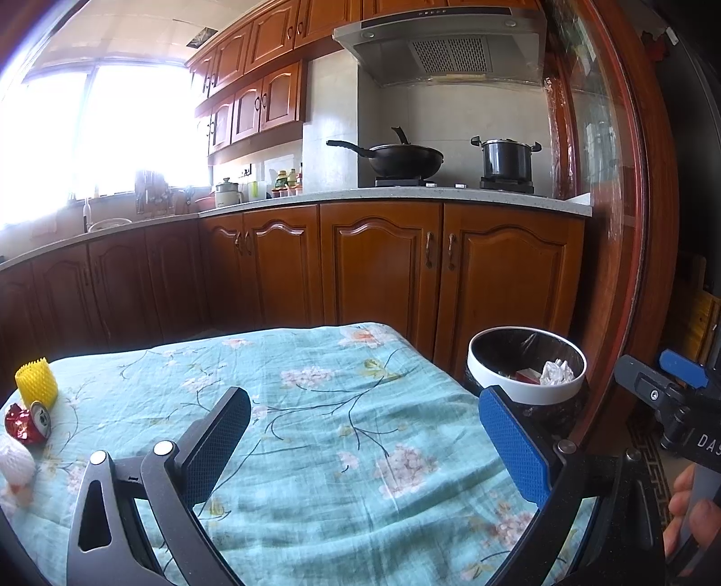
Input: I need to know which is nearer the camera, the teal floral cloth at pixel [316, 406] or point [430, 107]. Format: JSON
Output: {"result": "teal floral cloth at pixel [316, 406]"}
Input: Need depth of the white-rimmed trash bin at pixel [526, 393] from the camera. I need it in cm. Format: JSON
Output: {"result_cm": 29.8}
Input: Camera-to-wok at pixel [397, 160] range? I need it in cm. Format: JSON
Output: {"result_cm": 97.4}
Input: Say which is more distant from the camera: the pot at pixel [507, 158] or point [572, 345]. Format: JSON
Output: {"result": "pot at pixel [507, 158]"}
